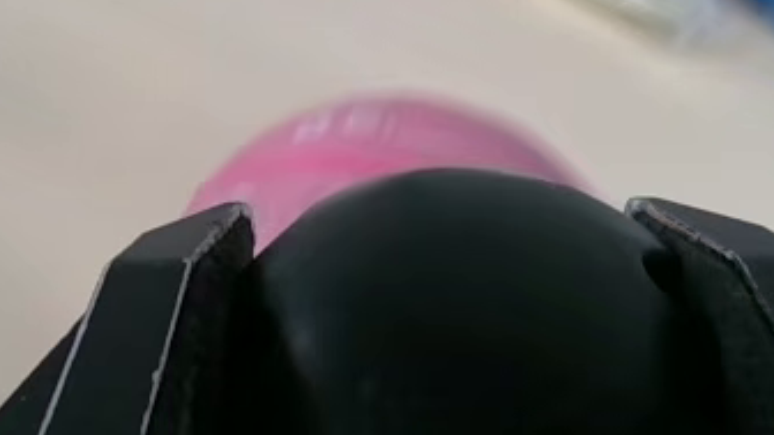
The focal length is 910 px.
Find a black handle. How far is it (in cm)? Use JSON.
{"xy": [457, 387], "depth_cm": 7.0}
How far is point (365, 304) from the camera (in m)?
0.076
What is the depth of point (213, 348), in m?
0.079
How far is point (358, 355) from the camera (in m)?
0.073
